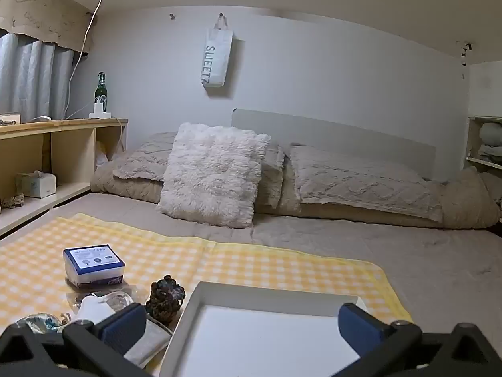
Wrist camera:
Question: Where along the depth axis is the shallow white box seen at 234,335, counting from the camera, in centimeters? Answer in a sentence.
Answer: The shallow white box seen at 234,335 is at a depth of 49 cm.

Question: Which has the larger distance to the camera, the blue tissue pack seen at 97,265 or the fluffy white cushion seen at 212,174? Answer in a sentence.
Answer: Between the blue tissue pack seen at 97,265 and the fluffy white cushion seen at 212,174, the one lying at greater depth is the fluffy white cushion.

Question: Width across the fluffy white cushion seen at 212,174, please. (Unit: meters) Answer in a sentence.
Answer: Edge to edge, the fluffy white cushion seen at 212,174 spans 0.35 m.

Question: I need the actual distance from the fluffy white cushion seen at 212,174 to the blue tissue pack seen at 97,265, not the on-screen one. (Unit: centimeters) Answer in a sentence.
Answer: The fluffy white cushion seen at 212,174 and the blue tissue pack seen at 97,265 sit about 56 cm from each other.

